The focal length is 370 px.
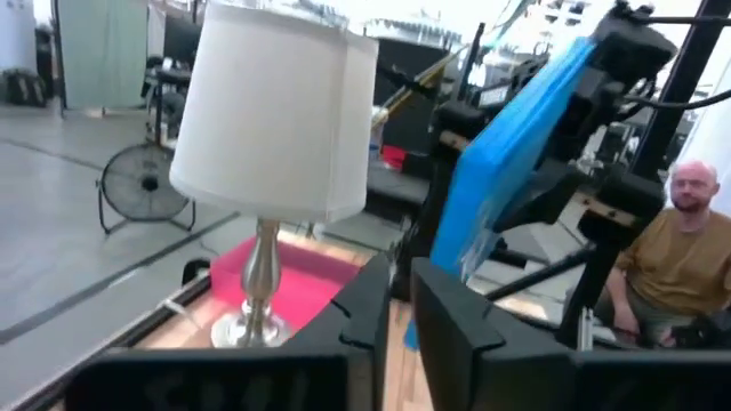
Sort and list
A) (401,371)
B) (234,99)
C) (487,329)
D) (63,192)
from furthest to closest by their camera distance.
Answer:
(63,192) → (401,371) → (234,99) → (487,329)

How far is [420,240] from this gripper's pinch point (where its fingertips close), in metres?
0.672

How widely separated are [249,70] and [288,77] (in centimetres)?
3.6

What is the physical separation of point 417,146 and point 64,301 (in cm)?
186.9

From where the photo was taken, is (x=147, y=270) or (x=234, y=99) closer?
(x=234, y=99)

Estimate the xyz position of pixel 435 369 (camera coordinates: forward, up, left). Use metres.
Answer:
(0.085, -0.037, -0.015)

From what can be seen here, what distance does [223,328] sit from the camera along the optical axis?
1.847 feet

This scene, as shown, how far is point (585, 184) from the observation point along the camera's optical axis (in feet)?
0.919

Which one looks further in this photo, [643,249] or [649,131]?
[643,249]

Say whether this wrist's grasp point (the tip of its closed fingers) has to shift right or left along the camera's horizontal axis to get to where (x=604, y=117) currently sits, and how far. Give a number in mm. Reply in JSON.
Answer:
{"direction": "right", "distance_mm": 166}

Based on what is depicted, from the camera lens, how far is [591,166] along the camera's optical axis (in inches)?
11.11

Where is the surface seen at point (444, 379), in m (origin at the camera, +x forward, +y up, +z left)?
(0.079, -0.037, -0.016)

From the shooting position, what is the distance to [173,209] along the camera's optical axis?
2.755 meters

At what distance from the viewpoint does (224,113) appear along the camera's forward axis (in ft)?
1.164

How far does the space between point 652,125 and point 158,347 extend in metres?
0.872

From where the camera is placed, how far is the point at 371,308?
0.237 ft

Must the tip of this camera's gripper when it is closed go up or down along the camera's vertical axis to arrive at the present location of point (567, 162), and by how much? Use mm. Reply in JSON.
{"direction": "up", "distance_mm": 53}

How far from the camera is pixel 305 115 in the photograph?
36.7 cm

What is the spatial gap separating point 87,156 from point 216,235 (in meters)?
1.841

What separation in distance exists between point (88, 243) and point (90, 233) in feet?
0.501

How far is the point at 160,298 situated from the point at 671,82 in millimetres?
2205

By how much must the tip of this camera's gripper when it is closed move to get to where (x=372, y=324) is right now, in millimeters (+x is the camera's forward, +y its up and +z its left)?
(-44, -2, 9)

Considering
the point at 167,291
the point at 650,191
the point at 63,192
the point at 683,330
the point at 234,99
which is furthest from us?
the point at 63,192

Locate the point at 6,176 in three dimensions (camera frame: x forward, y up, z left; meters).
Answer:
(2.901, 0.258, 2.871)

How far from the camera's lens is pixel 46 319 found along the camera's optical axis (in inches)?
66.27

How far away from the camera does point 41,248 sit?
216.4 cm

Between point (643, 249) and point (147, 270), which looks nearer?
point (643, 249)
